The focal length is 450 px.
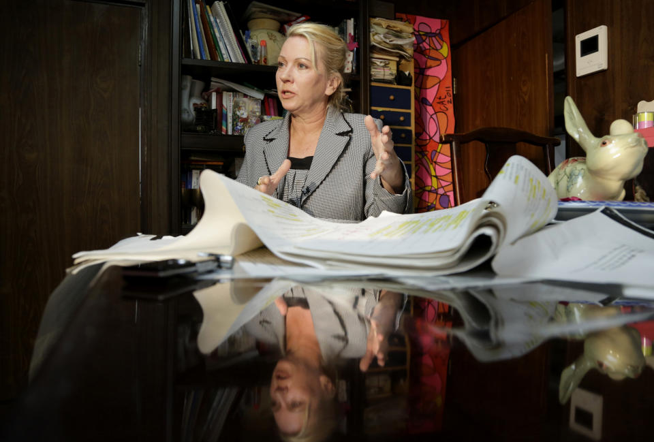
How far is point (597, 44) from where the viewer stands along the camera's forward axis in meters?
2.19

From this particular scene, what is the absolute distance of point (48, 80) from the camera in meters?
2.06

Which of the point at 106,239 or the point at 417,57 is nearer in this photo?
the point at 106,239

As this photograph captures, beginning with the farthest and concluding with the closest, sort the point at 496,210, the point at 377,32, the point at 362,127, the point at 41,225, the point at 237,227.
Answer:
1. the point at 377,32
2. the point at 41,225
3. the point at 362,127
4. the point at 237,227
5. the point at 496,210

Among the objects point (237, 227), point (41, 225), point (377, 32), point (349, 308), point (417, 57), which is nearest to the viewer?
point (349, 308)

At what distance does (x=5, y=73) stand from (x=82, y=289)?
2262 mm

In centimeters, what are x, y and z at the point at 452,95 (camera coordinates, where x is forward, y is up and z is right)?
(327, 91, 91)

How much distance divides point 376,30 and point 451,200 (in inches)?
48.2

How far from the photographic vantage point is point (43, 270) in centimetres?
204

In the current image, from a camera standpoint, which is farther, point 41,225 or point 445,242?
point 41,225

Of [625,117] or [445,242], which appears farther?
[625,117]

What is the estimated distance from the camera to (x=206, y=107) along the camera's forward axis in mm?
2256

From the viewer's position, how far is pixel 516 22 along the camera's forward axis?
279 centimetres

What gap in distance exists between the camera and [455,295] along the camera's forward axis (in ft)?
0.84

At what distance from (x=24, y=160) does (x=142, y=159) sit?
0.49 m

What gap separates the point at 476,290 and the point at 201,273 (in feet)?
0.62

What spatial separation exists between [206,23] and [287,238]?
6.95ft

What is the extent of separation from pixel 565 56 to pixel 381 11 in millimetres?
1041

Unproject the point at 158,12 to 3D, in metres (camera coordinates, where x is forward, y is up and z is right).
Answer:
(2.16, 1.00, -0.81)

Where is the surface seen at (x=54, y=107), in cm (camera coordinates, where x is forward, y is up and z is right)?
(207, 52, -125)

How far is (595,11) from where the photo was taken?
2221 mm

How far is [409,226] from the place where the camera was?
0.44 meters

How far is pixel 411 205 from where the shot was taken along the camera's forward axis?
1315 mm
